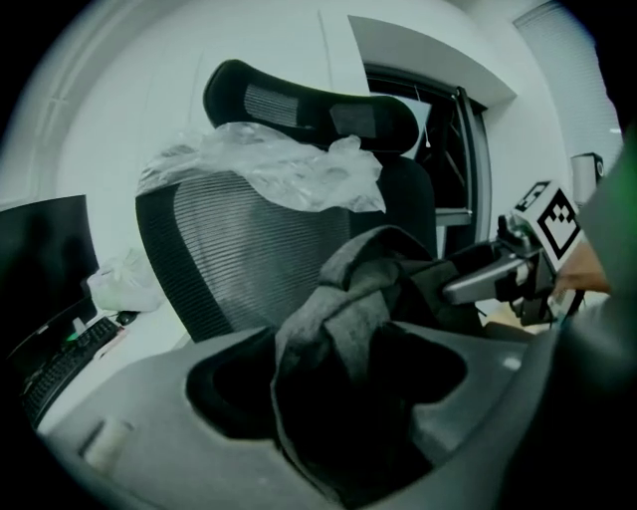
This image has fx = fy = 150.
**Now determine: the spot at [253, 311] or the spot at [370, 191], which is farther from the camera?**
The spot at [370, 191]

**distance from camera to the spot at [247, 240], in millimeters?**
147 mm

**How far off is the spot at [397, 150] from whoever took this picture, in millimeters?**
233 mm

**What's the z-distance of the spot at [334, 175] from the camera, in millimeters?**
173 mm

**So how far away from us is the spot at [270, 324] in this picture, in millimeters?**
168 mm

**How far from the camera would you say the spot at [347, 185] is, in millimeters?**
177 mm

**The spot at [334, 175] from the spot at [247, 240], distance, in millimeters?**
127 mm

